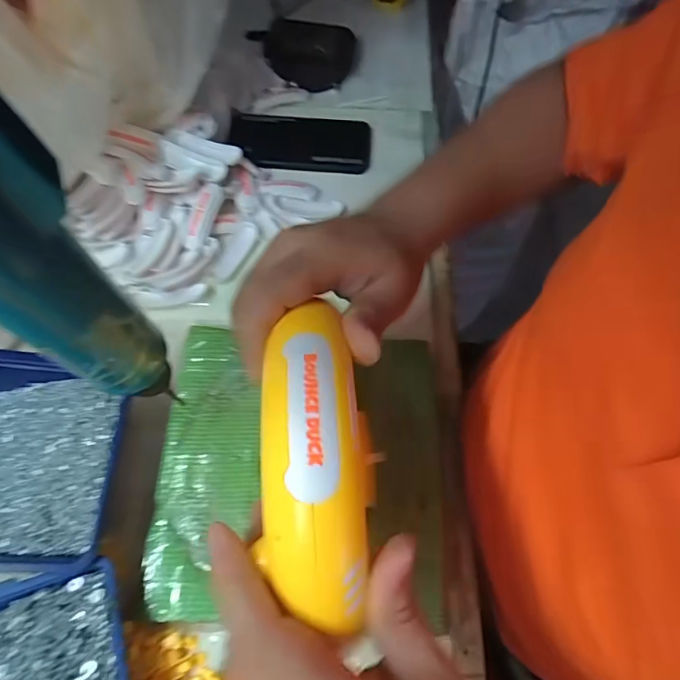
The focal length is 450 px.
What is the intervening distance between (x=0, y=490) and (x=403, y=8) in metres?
0.72

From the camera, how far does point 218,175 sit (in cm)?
45.0

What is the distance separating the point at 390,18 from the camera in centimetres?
62.1

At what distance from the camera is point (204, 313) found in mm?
430

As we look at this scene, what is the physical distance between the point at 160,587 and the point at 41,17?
1.494 ft

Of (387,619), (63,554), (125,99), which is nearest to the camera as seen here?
(387,619)

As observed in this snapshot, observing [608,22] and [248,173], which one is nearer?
[248,173]

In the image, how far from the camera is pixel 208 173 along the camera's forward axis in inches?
17.70

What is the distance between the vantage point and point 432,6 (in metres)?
0.63

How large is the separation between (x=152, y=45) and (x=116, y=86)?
0.06 m

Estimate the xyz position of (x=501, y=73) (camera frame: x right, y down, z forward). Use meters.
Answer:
(0.241, -0.397, 0.672)

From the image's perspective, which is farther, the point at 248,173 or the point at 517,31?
the point at 517,31

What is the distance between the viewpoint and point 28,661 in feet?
0.92

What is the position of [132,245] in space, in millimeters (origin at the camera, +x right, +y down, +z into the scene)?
(-205, -93, 446)

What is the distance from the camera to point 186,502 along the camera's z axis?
0.34 meters

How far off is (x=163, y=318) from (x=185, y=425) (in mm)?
108

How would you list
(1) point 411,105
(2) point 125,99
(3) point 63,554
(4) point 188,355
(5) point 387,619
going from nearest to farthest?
1. (5) point 387,619
2. (3) point 63,554
3. (4) point 188,355
4. (2) point 125,99
5. (1) point 411,105

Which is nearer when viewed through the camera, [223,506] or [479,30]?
[223,506]

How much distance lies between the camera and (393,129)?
1.782 ft

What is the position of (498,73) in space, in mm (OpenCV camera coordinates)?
(236, -396, 671)

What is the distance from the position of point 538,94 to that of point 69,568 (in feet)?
1.54

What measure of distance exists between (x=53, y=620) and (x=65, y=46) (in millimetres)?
447

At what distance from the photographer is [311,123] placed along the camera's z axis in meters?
0.53
